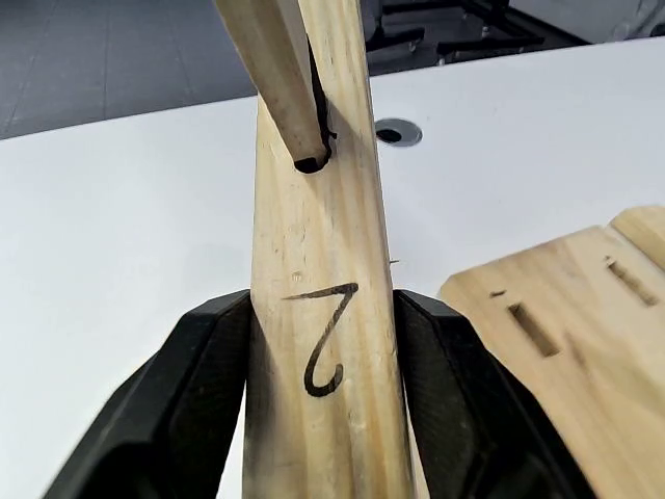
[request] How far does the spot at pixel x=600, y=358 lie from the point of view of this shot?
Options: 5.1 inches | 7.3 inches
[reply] 7.3 inches
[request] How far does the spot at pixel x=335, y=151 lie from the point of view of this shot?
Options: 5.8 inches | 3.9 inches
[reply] 3.9 inches
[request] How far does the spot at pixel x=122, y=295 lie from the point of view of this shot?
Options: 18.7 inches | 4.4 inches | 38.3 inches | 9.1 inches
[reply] 9.1 inches
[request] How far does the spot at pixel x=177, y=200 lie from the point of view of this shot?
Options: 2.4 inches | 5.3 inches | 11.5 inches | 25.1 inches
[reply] 11.5 inches
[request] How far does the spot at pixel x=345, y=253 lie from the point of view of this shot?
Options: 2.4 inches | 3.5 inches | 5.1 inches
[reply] 3.5 inches
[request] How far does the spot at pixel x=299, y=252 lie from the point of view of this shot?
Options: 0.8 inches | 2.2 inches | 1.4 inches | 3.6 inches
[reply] 3.6 inches
